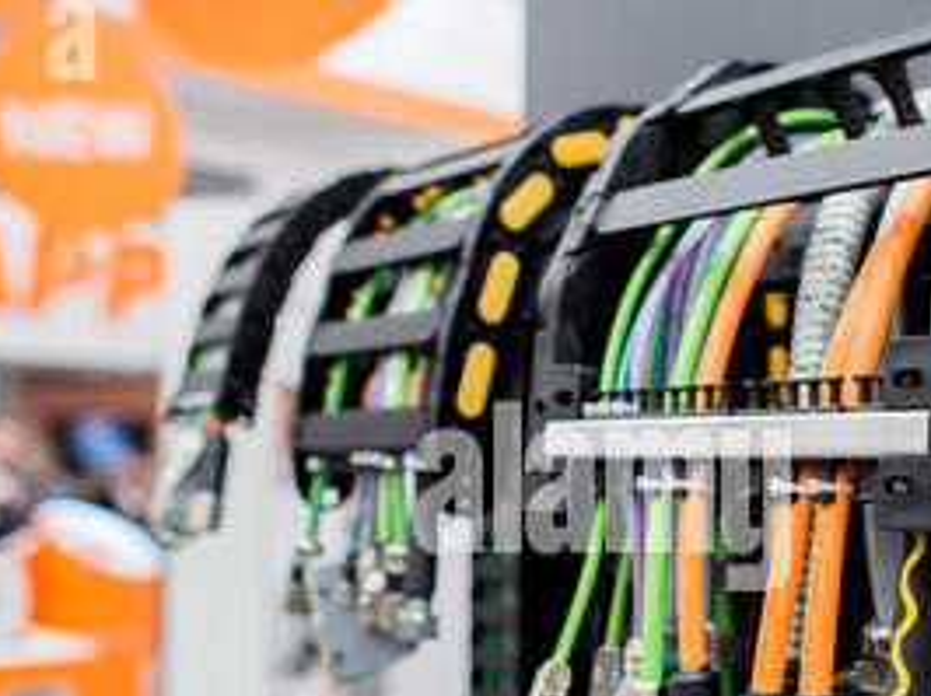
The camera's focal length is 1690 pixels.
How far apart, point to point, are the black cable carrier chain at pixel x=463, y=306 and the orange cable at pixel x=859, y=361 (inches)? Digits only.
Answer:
10.3
